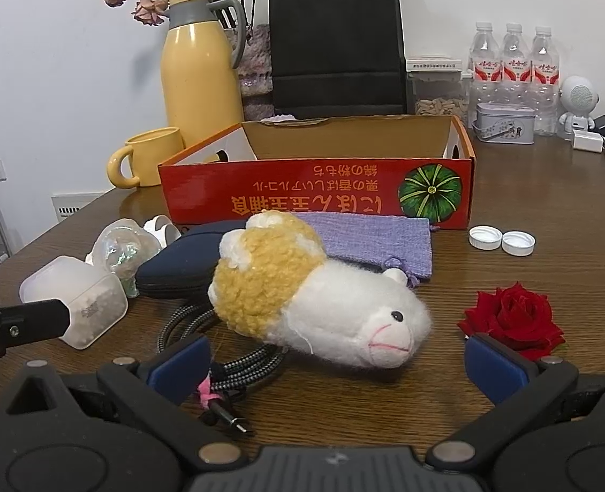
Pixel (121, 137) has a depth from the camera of 41.5 in.
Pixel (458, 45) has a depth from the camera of 27.5 in.
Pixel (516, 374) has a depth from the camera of 3.6 in.
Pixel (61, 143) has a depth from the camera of 45.1 in.
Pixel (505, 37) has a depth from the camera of 25.4 in.
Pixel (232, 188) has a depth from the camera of 15.8 in.
